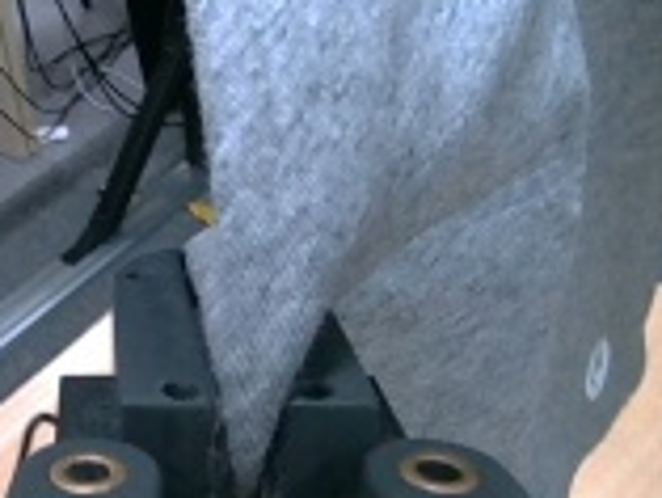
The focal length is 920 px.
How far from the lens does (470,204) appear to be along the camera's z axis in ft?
0.46

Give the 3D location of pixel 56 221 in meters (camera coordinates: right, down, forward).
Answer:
(-0.489, -0.050, 1.585)

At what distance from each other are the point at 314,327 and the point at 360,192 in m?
0.01

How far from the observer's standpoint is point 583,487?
1.645 ft

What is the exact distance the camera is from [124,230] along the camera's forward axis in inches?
62.89

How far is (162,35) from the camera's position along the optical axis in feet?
5.53

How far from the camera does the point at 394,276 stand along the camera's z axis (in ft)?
0.44

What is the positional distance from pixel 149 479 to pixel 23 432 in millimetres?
472

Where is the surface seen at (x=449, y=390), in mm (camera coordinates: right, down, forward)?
(18, 23, 156)

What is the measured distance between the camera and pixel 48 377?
1.768 feet

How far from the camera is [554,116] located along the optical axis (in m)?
0.14

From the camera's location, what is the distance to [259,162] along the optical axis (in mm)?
86

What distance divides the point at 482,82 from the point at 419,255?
0.03 m

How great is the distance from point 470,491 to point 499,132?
67 millimetres
